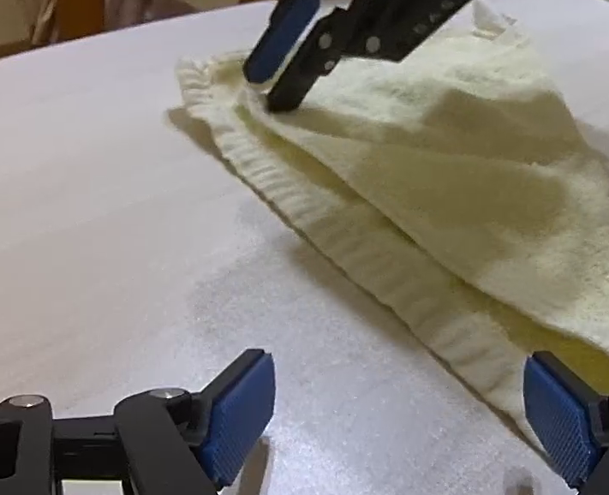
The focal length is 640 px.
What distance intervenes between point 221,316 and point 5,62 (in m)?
0.257

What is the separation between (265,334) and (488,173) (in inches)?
5.00

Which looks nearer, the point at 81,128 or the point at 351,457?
the point at 351,457

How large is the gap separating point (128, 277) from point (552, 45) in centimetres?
35.9

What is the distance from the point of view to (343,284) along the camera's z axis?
21.9 centimetres

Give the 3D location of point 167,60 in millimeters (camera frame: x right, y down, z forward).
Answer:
(-83, -109, 363)

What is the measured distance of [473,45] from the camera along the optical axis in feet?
1.300

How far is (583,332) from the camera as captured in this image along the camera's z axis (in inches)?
7.68

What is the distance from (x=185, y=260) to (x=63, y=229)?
5.1 centimetres

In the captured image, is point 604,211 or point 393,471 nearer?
point 393,471

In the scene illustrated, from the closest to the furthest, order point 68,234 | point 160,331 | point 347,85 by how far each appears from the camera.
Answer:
point 160,331, point 68,234, point 347,85

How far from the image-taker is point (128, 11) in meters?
1.313

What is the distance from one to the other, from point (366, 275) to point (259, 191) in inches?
2.49

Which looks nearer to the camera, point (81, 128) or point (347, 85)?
point (81, 128)

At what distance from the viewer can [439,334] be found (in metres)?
0.201

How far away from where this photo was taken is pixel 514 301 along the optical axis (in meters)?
0.208

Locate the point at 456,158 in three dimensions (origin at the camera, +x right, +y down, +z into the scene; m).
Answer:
(0.067, -0.039, 0.275)

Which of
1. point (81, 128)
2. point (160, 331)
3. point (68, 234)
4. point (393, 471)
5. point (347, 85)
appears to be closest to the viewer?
point (393, 471)

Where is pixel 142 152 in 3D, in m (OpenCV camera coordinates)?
(-0.073, -0.042, 0.279)

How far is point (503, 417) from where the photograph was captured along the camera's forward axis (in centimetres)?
17.5

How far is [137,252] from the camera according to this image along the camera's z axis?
0.739ft

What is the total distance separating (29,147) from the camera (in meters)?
0.277

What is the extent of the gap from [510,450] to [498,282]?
68 millimetres
